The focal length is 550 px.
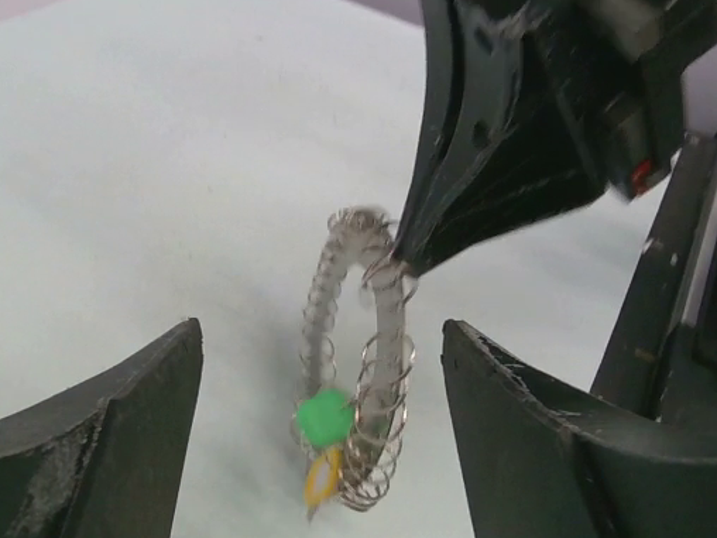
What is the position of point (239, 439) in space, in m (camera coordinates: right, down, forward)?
(-0.069, 0.098, 0.313)

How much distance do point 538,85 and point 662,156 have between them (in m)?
0.05

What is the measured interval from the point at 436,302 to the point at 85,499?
1.120ft

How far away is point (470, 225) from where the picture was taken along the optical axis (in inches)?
8.25

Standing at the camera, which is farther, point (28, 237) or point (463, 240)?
point (28, 237)

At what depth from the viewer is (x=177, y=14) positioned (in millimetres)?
652

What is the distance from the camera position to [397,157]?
20.28 inches

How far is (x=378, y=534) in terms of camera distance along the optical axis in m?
0.29

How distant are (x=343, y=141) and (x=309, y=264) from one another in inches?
6.33

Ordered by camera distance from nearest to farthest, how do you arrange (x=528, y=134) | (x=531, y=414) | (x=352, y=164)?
1. (x=531, y=414)
2. (x=528, y=134)
3. (x=352, y=164)

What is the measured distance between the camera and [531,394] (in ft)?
0.32

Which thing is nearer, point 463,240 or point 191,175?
point 463,240

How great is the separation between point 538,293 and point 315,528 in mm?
241

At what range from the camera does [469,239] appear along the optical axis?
0.22m

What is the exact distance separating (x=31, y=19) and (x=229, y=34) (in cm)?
22.4

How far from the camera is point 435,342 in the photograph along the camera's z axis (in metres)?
0.38

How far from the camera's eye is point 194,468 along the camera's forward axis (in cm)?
29.9

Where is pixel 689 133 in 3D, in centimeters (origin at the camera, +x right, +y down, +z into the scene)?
(37.4, -15.3, 64.1)

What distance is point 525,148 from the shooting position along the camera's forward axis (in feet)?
0.61

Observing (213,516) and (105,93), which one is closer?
(213,516)

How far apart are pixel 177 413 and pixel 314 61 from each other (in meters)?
0.56

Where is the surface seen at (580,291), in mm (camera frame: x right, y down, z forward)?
(170, 17, 432)

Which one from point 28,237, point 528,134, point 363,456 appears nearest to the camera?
point 528,134
